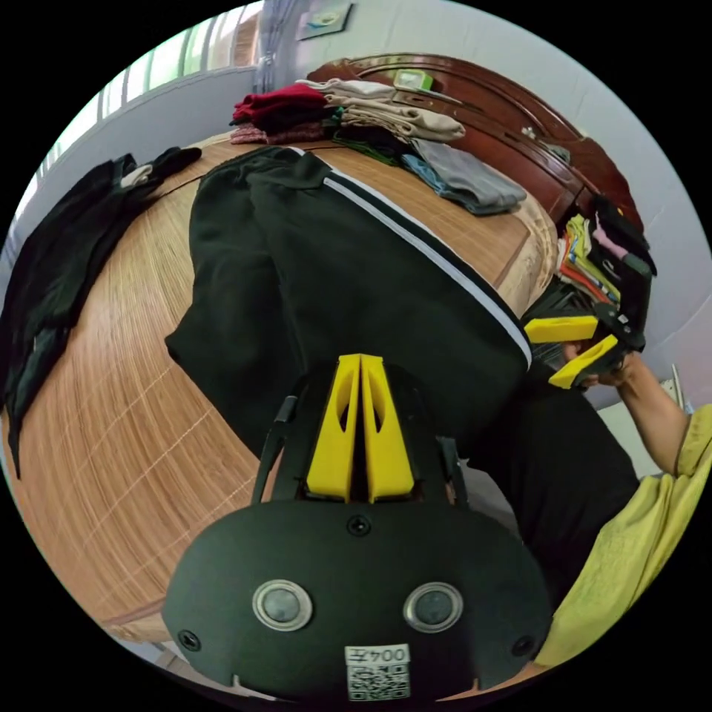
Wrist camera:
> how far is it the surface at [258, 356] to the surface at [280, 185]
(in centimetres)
28.5
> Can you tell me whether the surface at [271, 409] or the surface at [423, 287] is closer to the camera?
surface at [271, 409]
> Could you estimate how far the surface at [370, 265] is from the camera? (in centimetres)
23.1
